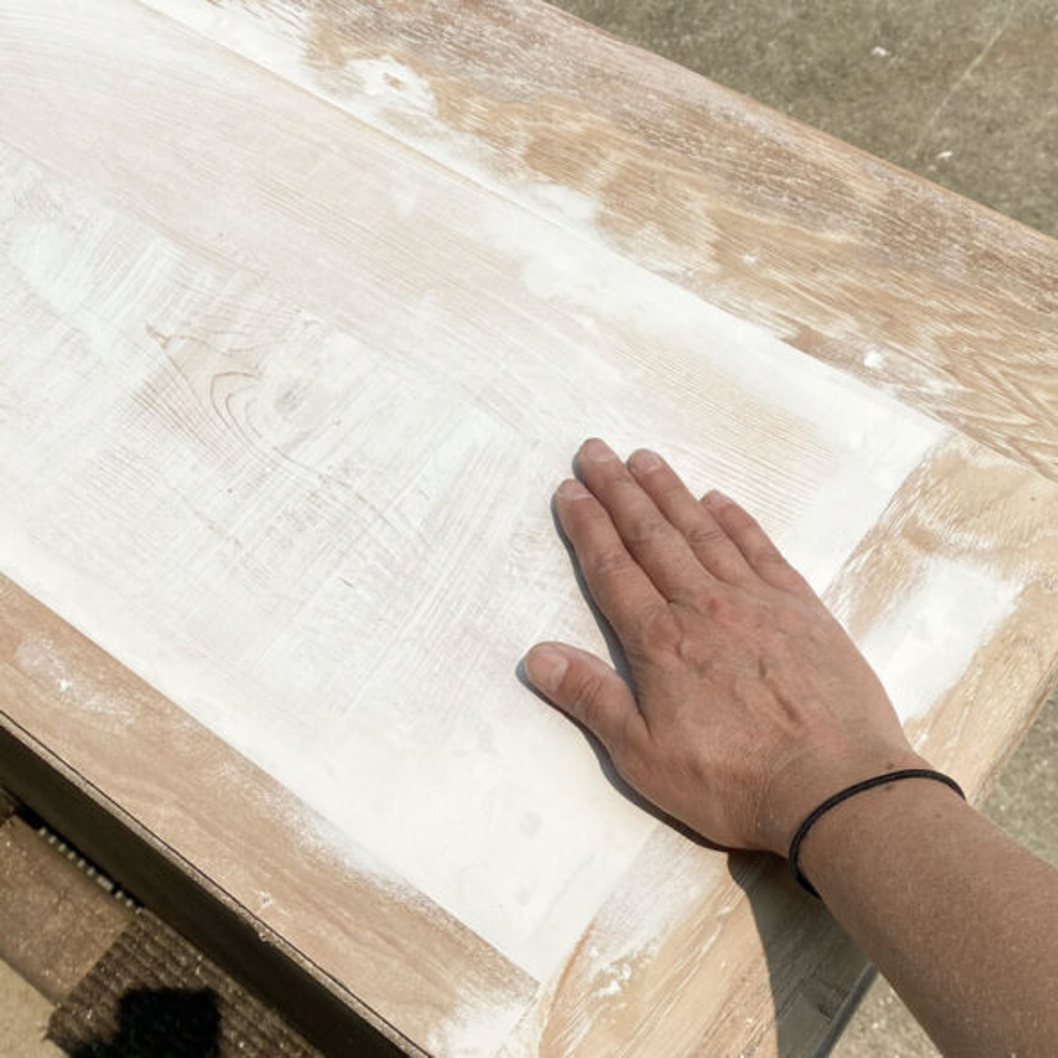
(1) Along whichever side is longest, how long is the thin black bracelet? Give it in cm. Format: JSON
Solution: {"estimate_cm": 6.2}
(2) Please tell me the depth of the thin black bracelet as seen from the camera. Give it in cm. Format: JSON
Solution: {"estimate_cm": 62.3}
